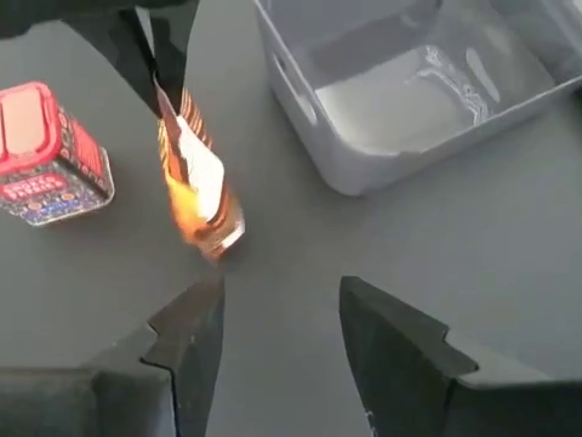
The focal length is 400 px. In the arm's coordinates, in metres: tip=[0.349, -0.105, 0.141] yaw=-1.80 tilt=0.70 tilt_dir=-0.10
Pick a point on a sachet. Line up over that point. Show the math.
Sachet: at (197, 193)
Spot straight below the gripper: (287, 327)
Error right in the image ≈ -0.042 m
Error up in the image ≈ 0.057 m
Image right, in the arm's axes = (cos(yaw), sin(yaw)) = (cos(-1.80), sin(-1.80)) = (-0.227, -0.974)
Image up, in the arm's axes = (-sin(yaw), cos(yaw)) = (0.974, -0.227)
Move = error right × image right + error up × image up = -0.042 × (-0.227, -0.974) + 0.057 × (0.974, -0.227) = (0.065, 0.028) m
New position = tip + move = (0.349, -0.105) + (0.065, 0.028) = (0.414, -0.077) m
Length of the move = √(0.065² + 0.028²) = 0.071 m
Lined up before moving (within 0.02 m)? 0.071 ≥ 0.02, so no
